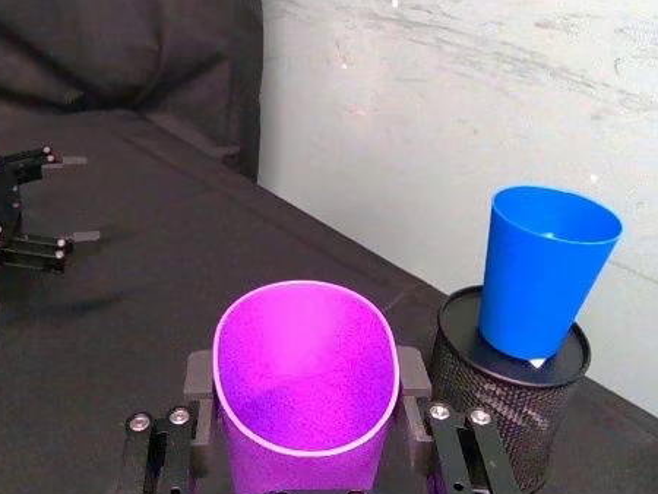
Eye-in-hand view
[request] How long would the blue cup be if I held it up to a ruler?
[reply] 9.8 centimetres
